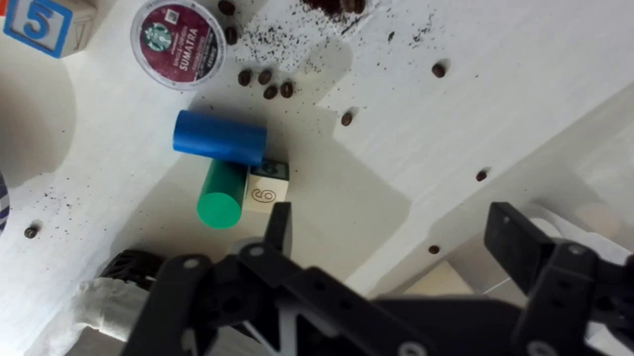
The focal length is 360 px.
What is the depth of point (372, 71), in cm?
25.9
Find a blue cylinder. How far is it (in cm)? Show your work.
Pixel: (212, 137)
Edge pixels: (175, 129), (264, 148)
Apparent size = √((264 - 175)² + (148 - 129)²) = 91 px
True size ≈ 5.8 cm
Distance = focal length × true size / apparent size = 360 × 5.8 / 91 = 22.9 cm
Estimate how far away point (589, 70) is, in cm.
27.4
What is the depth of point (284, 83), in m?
0.255
